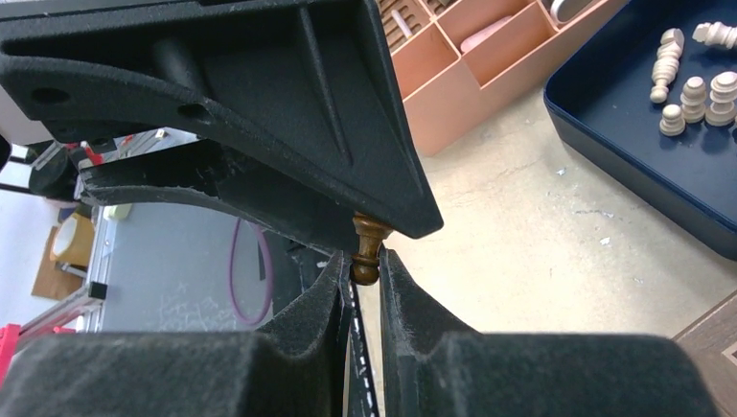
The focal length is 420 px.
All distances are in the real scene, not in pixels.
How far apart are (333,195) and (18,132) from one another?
104mm

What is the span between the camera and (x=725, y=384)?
0.234 m

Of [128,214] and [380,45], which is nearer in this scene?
[380,45]

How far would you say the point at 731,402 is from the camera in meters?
0.230

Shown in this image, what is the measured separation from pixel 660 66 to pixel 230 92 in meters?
0.349

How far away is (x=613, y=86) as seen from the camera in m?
0.359

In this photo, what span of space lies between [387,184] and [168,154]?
0.309 feet

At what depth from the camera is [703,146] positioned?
0.996ft

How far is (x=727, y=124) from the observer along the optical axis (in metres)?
0.300

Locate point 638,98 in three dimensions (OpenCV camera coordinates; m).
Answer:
(0.225, -0.092, 0.343)

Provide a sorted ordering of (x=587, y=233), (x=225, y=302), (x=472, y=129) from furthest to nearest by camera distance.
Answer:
(x=225, y=302), (x=472, y=129), (x=587, y=233)

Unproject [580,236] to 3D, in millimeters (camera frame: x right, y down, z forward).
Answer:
(170, 22, 332)

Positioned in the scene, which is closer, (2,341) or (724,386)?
(724,386)

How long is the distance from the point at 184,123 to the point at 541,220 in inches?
12.30

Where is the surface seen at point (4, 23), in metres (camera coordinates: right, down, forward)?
(-0.081, -0.041, 0.092)

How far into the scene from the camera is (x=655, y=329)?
11.08 inches

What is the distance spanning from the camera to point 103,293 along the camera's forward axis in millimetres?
720

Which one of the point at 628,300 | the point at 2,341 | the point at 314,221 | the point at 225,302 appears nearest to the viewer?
the point at 314,221

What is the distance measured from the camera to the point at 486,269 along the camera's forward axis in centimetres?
36.6

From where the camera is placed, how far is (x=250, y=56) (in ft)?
0.413

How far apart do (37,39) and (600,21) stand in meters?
0.406

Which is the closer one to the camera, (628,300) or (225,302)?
(628,300)

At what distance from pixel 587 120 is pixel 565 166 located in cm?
4.5
